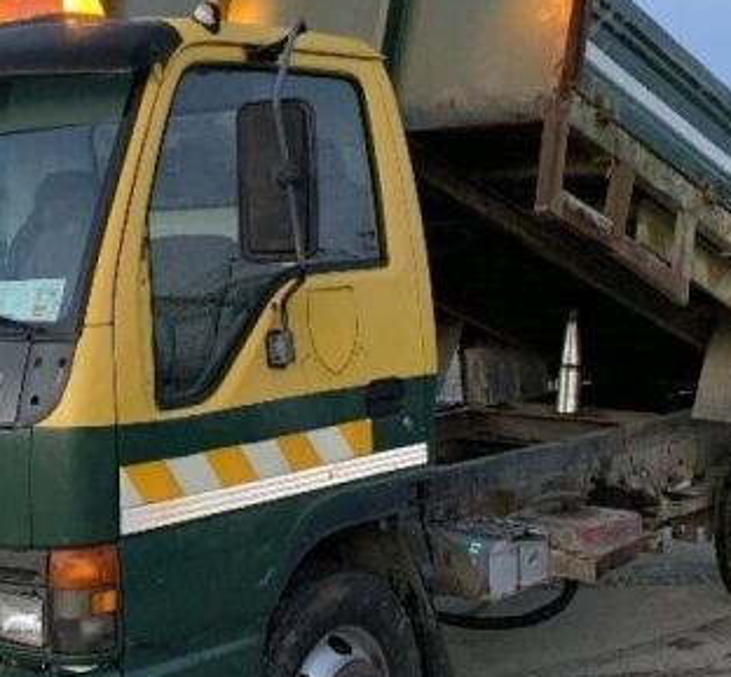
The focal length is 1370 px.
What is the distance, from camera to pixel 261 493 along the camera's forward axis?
366 centimetres

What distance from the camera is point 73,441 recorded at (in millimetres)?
3117

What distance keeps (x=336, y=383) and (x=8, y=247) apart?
1.02 metres

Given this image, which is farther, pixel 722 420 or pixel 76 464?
pixel 722 420

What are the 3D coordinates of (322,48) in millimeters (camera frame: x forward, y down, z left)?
(3940, -842, 125)

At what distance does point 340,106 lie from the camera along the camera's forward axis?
400 centimetres

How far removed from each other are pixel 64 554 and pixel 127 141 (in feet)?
3.26

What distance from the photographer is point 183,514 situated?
3425mm

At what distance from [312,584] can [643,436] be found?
8.17 feet

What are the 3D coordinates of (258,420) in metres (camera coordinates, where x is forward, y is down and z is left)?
(3.64, 0.22, 0.28)

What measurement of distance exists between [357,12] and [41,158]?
1.81 metres

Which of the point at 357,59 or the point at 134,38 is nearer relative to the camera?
the point at 134,38

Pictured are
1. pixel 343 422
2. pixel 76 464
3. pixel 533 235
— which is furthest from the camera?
pixel 533 235

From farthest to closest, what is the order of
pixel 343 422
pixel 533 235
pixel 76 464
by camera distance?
pixel 533 235
pixel 343 422
pixel 76 464

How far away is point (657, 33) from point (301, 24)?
1.91 m

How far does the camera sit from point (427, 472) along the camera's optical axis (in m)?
4.36

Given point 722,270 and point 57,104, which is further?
point 722,270

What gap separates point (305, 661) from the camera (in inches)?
152

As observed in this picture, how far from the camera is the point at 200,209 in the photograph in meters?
3.48

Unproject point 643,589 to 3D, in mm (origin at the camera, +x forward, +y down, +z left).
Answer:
(7341, 1290, -1432)

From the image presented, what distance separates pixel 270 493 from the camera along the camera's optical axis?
3.70 meters

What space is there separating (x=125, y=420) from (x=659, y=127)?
2614 millimetres

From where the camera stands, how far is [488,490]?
4.97 metres
